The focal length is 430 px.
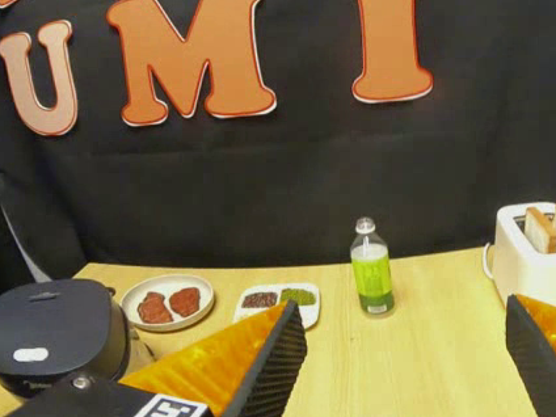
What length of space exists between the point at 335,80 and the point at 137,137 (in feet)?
1.606

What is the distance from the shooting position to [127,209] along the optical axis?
41.47 inches

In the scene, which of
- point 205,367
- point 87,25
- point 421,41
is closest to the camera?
point 205,367

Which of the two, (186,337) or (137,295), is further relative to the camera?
(137,295)

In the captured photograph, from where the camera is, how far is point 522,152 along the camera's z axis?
77.8 cm

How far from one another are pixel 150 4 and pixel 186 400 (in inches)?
35.99

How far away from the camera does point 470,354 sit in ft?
1.810

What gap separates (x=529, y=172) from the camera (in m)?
0.795

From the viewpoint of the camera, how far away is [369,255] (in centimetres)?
65.6

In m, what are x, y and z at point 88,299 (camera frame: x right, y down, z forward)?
(-0.304, 0.174, 0.601)

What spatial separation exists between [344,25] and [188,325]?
734 millimetres

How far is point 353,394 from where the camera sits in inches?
21.36

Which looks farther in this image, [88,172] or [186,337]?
[88,172]

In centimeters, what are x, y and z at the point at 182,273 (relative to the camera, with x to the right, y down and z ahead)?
(-24.1, 18.8, 102.2)

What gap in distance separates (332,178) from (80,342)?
626 mm

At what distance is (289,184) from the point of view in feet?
3.009

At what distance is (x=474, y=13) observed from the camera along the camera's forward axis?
669 mm

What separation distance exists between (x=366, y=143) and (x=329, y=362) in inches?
19.48

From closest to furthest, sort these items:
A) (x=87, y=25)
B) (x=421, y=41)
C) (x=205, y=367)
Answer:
(x=205, y=367)
(x=421, y=41)
(x=87, y=25)

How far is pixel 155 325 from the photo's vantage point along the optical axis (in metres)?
0.766

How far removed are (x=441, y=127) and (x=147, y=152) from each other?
0.669 metres

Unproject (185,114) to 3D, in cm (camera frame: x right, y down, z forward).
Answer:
(-21.0, -22.0, 88.7)

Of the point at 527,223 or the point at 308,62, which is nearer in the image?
the point at 527,223
